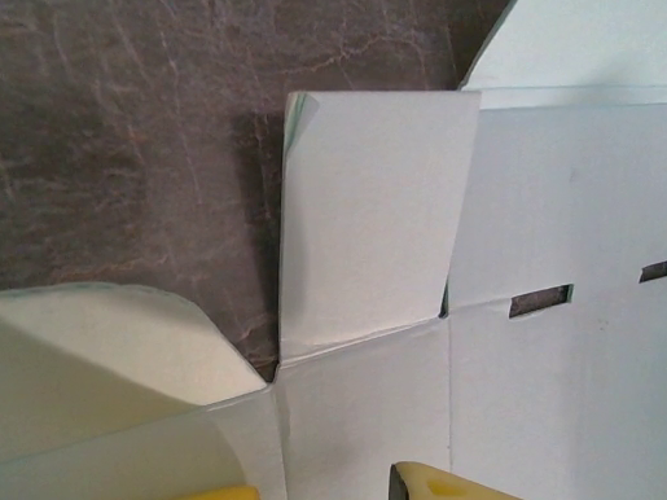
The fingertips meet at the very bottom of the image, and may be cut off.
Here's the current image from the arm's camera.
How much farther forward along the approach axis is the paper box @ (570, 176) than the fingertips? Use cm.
Approximately 4.6 cm.
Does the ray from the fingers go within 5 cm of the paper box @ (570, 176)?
Nope.
